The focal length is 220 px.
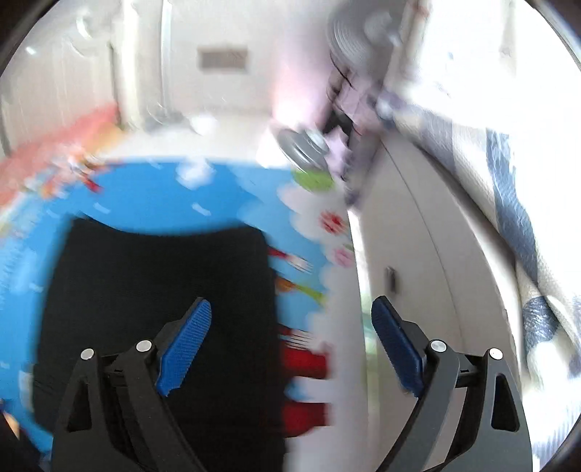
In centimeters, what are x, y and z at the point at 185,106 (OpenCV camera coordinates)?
(-39.3, -49.7, 65.5)

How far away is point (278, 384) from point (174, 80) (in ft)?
2.97

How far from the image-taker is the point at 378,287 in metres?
0.24

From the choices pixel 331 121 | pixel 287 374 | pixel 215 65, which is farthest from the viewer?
pixel 215 65

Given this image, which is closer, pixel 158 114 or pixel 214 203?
pixel 214 203

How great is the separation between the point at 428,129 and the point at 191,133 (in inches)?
23.78

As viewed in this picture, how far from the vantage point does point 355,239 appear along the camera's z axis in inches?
12.60

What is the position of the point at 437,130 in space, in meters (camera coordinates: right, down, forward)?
(0.113, -0.086, 0.132)

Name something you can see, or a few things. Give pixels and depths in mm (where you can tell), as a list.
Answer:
- pants (160, 291)
- fan (305, 148): 474 mm
- white cabinet (418, 254): 171 mm

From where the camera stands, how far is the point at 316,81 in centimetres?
59.6

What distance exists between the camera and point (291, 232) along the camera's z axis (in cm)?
31.0

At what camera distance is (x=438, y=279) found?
0.459 ft

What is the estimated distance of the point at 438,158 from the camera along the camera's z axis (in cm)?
14.2

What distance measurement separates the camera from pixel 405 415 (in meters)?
0.13

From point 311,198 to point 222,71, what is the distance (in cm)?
59.9

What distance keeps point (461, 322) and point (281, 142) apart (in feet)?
1.54

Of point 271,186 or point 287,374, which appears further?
point 271,186

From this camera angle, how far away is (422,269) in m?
0.16
